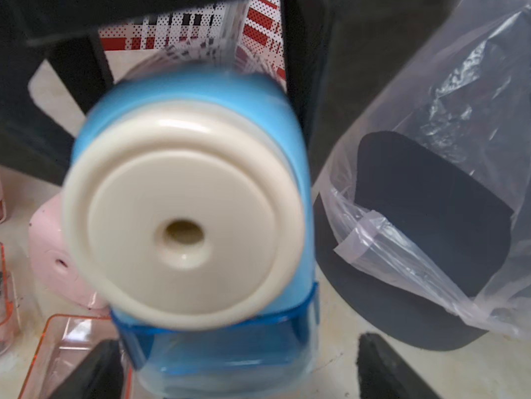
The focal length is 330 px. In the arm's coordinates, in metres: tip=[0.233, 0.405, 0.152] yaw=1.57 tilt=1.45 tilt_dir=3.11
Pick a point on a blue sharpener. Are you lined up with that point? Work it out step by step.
Blue sharpener: at (190, 216)
Spot straight below the gripper: (238, 364)
Offset right in the image ≈ -0.024 m
Offset up in the image ≈ -0.003 m
Image right, in the arm's axes = (cos(yaw), sin(yaw)) = (cos(1.57), sin(1.57)) = (0.001, 1.000)
Image up, in the arm's axes = (-sin(yaw), cos(yaw)) = (-1.000, 0.001)
Move = offset right × image right + offset up × image up = -0.024 × (0.001, 1.000) + (-0.003) × (-1.000, 0.001) = (0.003, -0.024) m
Target = tip + move = (0.233, 0.405) + (0.003, -0.024) = (0.236, 0.381) m
Length of the move = √(0.003² + (-0.024)²) = 0.024 m
Lined up (within 0.02 m)? 0.024 ≥ 0.02, so no
